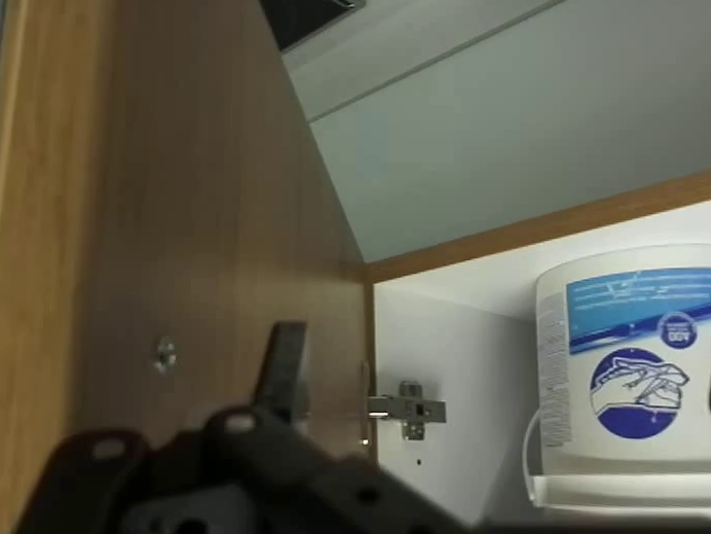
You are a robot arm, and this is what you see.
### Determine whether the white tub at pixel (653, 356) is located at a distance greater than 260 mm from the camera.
Yes

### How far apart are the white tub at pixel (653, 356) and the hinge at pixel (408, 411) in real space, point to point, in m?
0.179 m

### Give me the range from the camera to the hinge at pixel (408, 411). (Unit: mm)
557 mm

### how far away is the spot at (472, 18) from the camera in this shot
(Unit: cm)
103.9 cm

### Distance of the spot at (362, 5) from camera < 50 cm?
No

